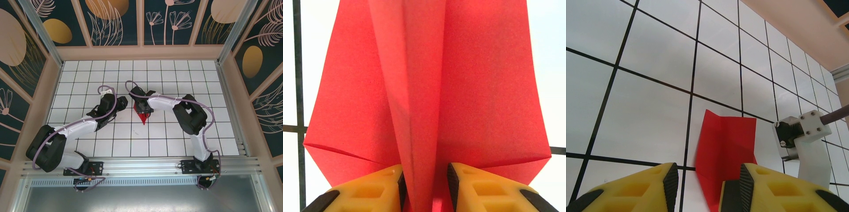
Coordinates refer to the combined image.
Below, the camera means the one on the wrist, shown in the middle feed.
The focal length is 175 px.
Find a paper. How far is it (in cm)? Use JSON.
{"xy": [481, 88], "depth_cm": 8.4}
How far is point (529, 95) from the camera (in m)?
0.084
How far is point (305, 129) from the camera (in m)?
0.094
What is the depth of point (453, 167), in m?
0.081
